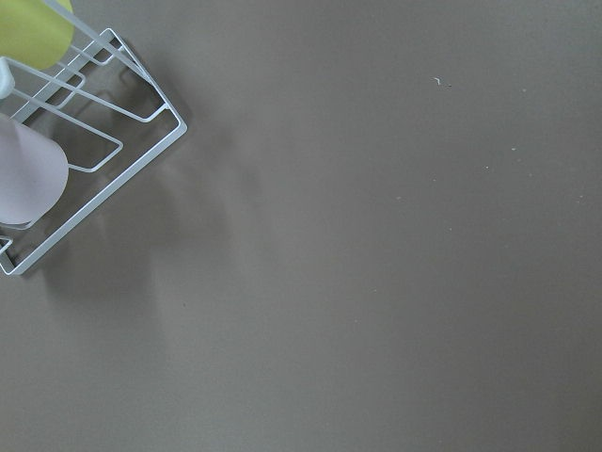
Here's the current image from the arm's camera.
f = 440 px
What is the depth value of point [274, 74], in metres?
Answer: The depth is 0.405 m.
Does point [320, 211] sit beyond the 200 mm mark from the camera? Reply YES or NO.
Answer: YES
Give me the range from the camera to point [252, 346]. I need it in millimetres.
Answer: Maybe 385 mm.
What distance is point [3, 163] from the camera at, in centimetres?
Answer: Looks like 29.7 cm.
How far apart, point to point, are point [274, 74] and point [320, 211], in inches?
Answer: It's about 5.3 in.
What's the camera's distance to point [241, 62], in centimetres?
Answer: Depth: 41.2 cm.
